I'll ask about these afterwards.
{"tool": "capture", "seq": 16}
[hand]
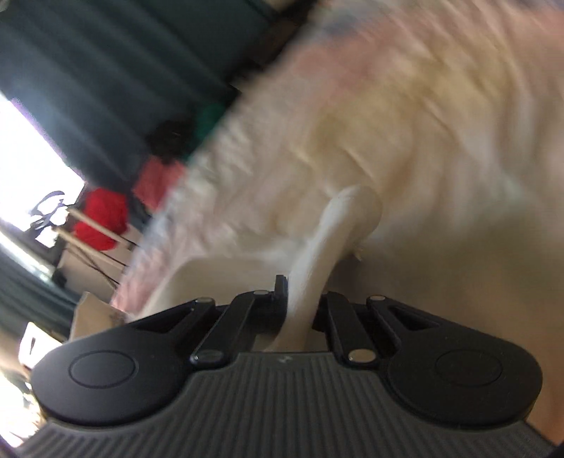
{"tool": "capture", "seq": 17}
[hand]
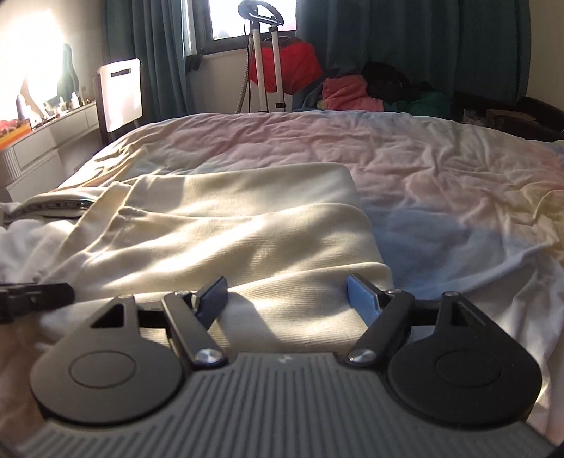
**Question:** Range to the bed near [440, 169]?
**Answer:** 39.0 centimetres.

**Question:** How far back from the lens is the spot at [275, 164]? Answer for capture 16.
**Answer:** 37.8 centimetres.

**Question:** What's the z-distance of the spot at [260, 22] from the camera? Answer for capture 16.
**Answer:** 149.2 centimetres.

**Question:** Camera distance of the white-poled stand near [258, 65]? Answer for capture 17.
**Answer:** 101.4 centimetres.

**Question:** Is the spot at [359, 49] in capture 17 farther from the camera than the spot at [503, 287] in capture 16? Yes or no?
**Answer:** Yes.

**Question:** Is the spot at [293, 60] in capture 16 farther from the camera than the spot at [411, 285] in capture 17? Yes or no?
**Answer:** Yes.

